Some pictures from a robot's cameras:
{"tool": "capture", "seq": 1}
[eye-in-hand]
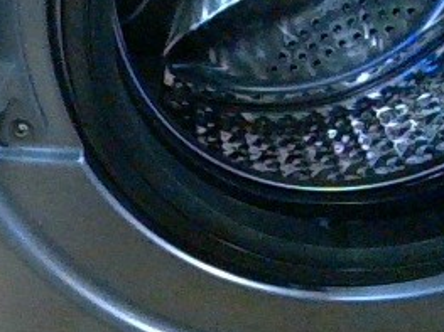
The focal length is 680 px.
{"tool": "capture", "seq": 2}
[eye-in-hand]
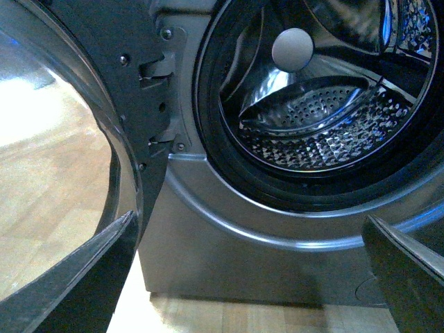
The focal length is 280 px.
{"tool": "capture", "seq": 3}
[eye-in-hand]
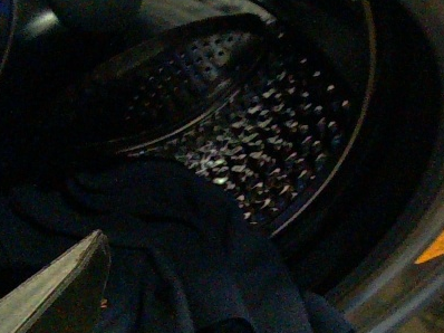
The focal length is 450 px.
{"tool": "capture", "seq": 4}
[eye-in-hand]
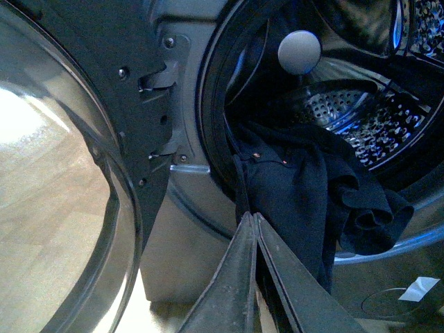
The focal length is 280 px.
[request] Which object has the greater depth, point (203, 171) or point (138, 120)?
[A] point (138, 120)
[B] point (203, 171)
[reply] [B] point (203, 171)
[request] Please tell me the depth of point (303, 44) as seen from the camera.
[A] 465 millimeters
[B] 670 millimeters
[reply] [B] 670 millimeters
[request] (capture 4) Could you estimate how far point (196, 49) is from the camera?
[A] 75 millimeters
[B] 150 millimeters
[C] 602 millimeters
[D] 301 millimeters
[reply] [D] 301 millimeters
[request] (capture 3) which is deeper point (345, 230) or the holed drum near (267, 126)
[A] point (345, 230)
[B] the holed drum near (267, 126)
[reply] [B] the holed drum near (267, 126)
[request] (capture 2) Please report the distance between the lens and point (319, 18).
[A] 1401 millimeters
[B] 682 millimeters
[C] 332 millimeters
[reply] [B] 682 millimeters
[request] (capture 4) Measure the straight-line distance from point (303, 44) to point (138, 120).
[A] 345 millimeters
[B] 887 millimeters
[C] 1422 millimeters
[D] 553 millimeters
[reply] [D] 553 millimeters
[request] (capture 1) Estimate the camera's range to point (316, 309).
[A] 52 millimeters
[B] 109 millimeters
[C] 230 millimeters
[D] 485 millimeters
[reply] [D] 485 millimeters
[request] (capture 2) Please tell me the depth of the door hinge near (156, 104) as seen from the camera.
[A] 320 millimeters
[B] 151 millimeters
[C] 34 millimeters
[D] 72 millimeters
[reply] [A] 320 millimeters
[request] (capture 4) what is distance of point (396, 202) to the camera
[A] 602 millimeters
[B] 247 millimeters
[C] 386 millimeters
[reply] [C] 386 millimeters
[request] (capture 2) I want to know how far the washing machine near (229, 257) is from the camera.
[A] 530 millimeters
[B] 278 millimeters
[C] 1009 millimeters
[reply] [A] 530 millimeters
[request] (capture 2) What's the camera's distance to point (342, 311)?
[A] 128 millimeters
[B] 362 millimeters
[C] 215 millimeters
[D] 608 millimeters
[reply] [D] 608 millimeters
